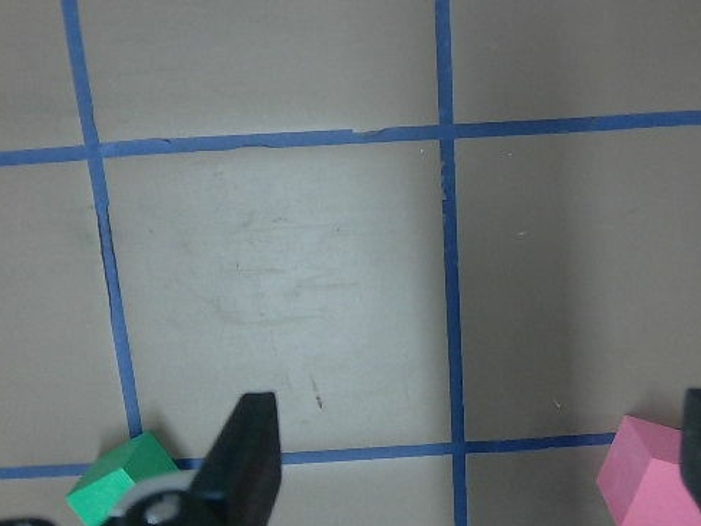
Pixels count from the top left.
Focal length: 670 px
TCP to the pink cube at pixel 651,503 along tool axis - 266 millimetres
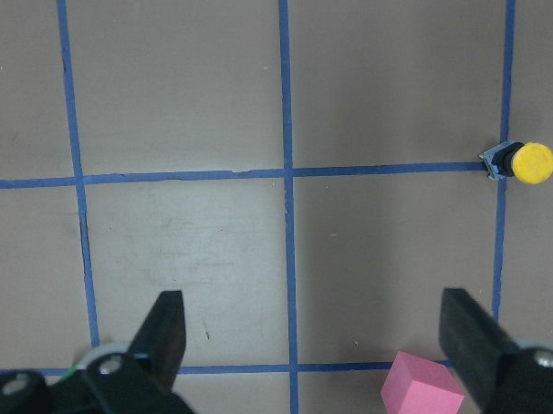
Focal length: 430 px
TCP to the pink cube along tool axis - 258 millimetres
